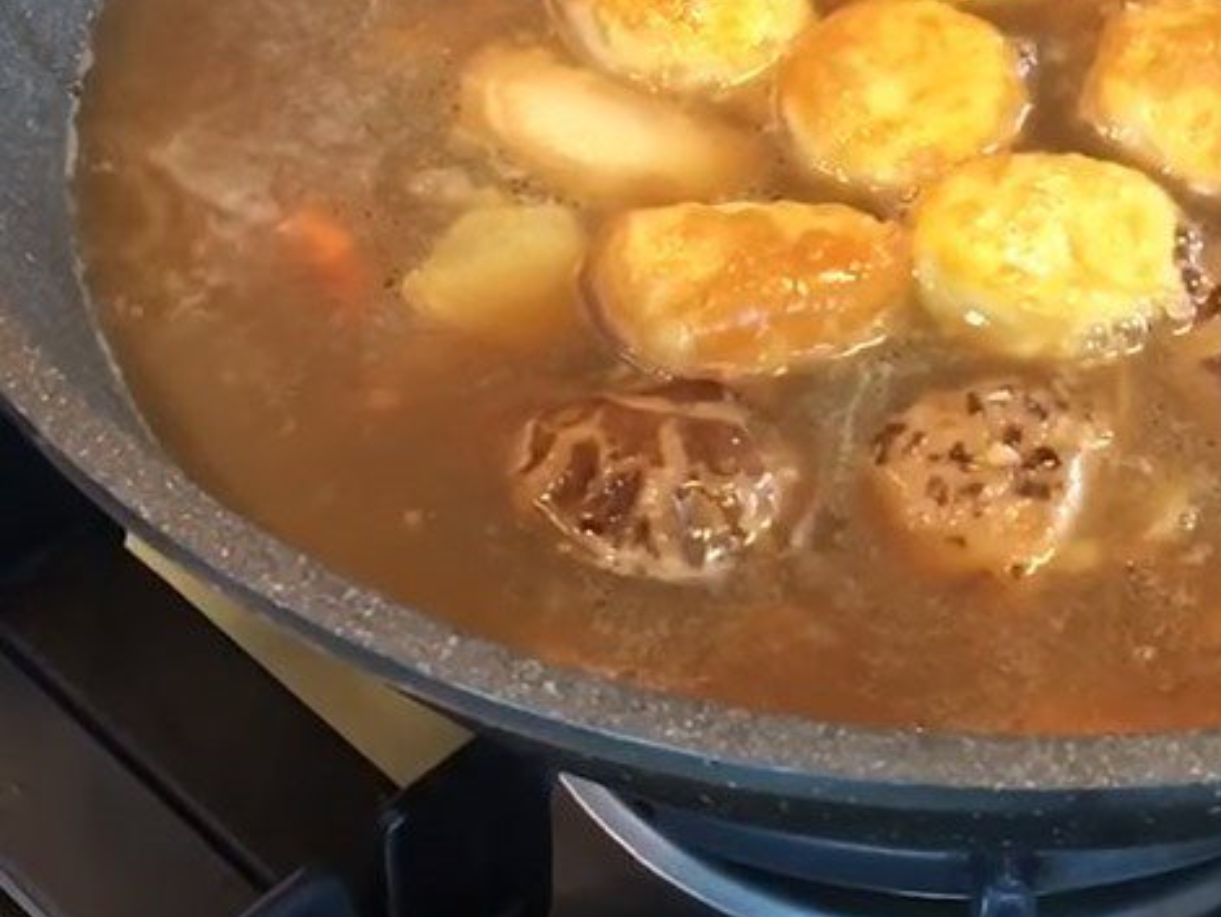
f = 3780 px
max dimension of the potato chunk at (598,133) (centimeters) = 4.7
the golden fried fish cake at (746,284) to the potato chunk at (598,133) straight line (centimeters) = 4.3
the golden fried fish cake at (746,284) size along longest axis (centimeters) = 4.6
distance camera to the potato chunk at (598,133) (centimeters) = 56.9
